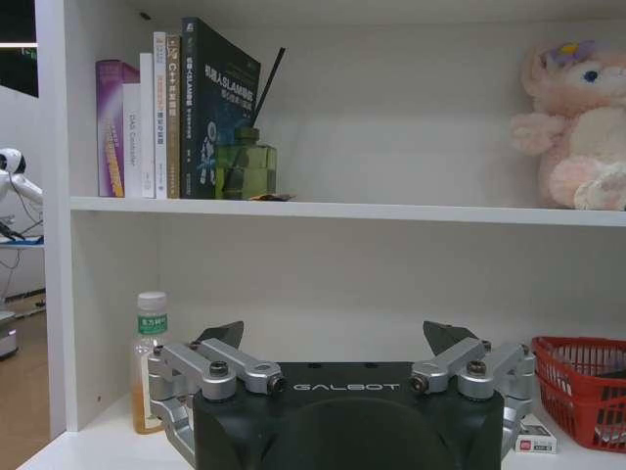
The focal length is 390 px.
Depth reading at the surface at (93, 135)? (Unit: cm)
about 57.2cm

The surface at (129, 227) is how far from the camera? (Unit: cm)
about 67.2cm

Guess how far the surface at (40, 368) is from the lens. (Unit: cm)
about 244.4cm

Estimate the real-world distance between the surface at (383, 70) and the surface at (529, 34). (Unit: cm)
about 25.3cm

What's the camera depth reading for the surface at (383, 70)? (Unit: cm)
about 69.3cm

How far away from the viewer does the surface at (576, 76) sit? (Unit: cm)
about 58.0cm

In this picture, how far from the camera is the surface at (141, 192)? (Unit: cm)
about 57.5cm

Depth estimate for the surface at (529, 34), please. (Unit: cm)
about 65.9cm

